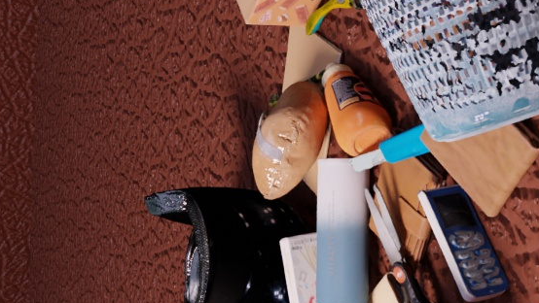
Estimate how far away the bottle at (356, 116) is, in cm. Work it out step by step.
Endpoints: (337, 63), (370, 151)
Physical size ~ 11.2 cm
Apparent size = sqrt((370 - 337)**2 + (151 - 63)**2) = 94 px
Focal length ~ 890 px
Distance = focal length * physical size / apparent size = 890 * 11.2 / 94 = 106.0 cm
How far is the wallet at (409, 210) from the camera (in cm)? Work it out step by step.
Endpoints: (378, 166), (422, 257)
Physical size ~ 11.2 cm
Apparent size = sqrt((422 - 378)**2 + (257 - 166)**2) = 101 px
Distance = focal length * physical size / apparent size = 890 * 11.2 / 101 = 98.7 cm
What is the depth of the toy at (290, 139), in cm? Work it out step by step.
Endpoints: (306, 80), (270, 199)
Physical size ~ 15.9 cm
Apparent size = sqrt((306 - 270)**2 + (199 - 80)**2) = 124 px
Distance = focal length * physical size / apparent size = 890 * 15.9 / 124 = 114.1 cm
